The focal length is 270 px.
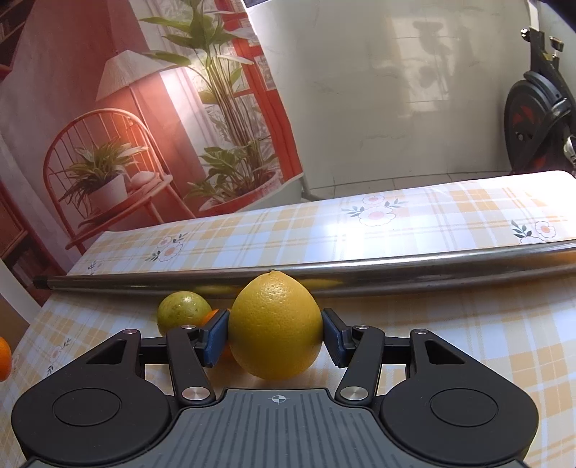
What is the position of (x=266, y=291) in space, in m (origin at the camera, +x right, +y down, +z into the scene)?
(-0.005, 0.018, 0.124)

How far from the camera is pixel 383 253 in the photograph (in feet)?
0.732

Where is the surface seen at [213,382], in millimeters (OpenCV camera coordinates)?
(-47, 97, 180)

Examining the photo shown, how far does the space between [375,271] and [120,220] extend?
894 mm

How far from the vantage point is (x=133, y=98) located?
0.671m

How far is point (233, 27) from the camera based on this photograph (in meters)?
0.704

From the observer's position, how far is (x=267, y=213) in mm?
355

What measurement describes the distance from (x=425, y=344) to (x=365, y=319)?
0.105 m

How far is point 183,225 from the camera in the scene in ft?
1.365

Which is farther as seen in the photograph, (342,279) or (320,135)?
(320,135)

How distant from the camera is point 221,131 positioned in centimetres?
87.7

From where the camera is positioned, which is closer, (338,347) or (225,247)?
(338,347)

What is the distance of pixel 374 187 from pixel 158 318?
124.1cm

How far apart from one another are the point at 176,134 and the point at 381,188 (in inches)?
36.92

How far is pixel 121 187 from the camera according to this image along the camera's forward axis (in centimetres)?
77.6

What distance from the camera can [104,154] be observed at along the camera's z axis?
0.702m

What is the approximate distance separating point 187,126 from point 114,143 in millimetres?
258

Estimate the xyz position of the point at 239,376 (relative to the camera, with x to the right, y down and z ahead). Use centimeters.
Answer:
(-2.7, 9.0, 17.9)

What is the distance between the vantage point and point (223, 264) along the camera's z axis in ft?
0.948

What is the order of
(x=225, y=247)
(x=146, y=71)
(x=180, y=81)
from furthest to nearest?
(x=180, y=81)
(x=146, y=71)
(x=225, y=247)

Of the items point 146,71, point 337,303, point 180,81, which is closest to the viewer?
point 337,303

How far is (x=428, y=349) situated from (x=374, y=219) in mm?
208

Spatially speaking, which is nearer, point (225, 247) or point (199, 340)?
point (199, 340)
